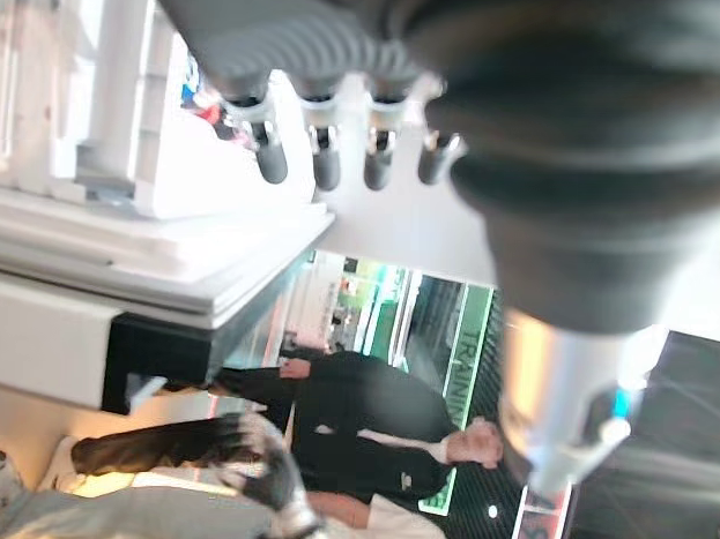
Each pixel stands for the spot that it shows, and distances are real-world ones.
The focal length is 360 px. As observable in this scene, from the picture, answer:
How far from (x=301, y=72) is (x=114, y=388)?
0.147 metres

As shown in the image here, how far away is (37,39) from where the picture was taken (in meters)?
0.240

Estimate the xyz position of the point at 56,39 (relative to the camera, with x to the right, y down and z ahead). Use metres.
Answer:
(-0.195, -0.147, 0.241)

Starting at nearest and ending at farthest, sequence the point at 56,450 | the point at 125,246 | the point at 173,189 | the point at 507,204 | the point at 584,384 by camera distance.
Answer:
the point at 507,204 < the point at 584,384 < the point at 125,246 < the point at 173,189 < the point at 56,450

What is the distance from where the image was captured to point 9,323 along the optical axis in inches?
6.00

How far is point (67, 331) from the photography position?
0.152 metres

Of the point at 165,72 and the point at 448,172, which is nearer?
the point at 448,172

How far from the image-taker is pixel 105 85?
253 mm

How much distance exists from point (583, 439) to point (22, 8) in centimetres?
37.7

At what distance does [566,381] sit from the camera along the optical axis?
93 mm

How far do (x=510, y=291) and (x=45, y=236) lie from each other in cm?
22.5

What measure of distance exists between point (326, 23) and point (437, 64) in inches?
0.91

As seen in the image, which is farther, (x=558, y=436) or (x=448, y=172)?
(x=558, y=436)

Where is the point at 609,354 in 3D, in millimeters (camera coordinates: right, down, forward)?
(58, 20, 84)

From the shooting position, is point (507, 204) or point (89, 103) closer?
point (507, 204)

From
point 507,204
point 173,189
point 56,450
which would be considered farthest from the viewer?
point 56,450

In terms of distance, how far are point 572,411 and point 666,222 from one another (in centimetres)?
6.4

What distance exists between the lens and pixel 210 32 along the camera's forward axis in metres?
0.075

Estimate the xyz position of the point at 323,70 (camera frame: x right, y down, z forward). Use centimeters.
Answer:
(-0.8, -4.5, 8.6)

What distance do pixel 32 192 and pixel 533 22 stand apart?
32.1 cm

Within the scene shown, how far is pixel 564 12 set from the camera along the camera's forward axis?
51 millimetres

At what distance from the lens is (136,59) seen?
9.85 inches

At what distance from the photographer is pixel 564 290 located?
0.076 m
